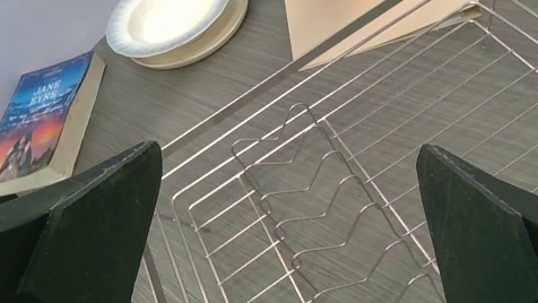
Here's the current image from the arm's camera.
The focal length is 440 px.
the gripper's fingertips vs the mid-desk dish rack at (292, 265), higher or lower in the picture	higher
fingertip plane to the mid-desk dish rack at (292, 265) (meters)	0.068
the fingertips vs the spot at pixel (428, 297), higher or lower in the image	higher
